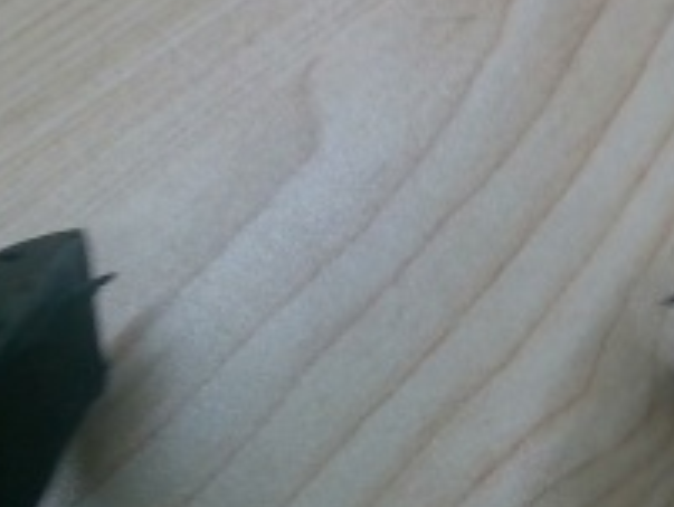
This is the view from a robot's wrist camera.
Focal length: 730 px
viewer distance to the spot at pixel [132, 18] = 12.8 cm.
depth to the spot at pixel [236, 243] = 10.9 cm.
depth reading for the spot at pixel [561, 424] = 9.7 cm.
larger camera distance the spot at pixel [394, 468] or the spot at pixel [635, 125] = The spot at pixel [635, 125].
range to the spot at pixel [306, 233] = 11.0 cm.
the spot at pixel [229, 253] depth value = 10.8 cm.
